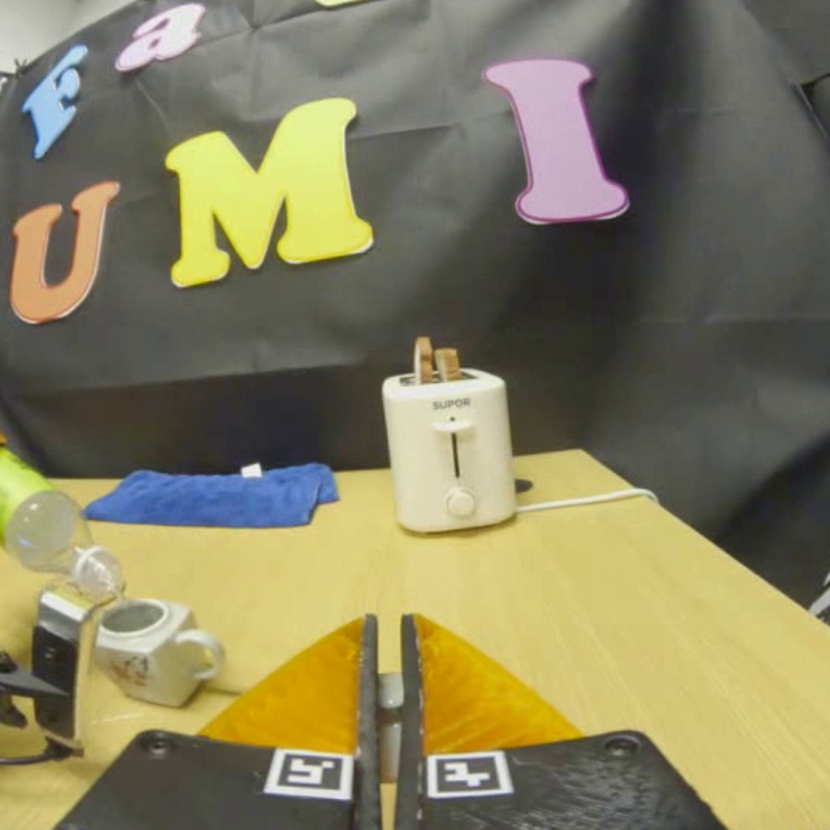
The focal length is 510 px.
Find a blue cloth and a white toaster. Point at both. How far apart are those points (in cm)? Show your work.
Blue cloth: at (154, 498), depth ≈ 66.0 cm
White toaster: at (444, 413), depth ≈ 47.9 cm
Offset across the image ≈ 39.9 cm
Depth offset = 66.0 − 47.9 = 18.1 cm
Total distance = √(offset across the image² + depth offset²) = √(39.9² + 18.1²) = 43.8 cm
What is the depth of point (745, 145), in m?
0.485
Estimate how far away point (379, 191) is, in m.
0.674
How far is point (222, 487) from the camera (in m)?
0.701
